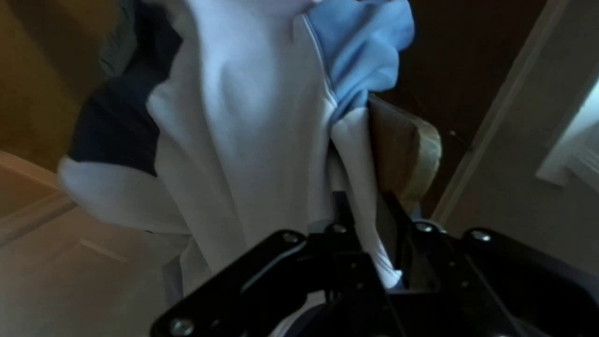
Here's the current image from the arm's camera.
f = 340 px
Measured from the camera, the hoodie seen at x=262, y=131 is 14.3 inches away.
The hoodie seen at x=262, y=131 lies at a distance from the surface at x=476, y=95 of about 33.5 inches.
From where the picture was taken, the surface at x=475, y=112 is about 39.8 inches away.
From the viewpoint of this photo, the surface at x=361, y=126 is 10.4 inches away.
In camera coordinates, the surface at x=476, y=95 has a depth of 39.1 inches.
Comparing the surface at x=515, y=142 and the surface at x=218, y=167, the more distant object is the surface at x=515, y=142.
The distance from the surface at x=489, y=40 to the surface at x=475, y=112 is 7.7 inches.
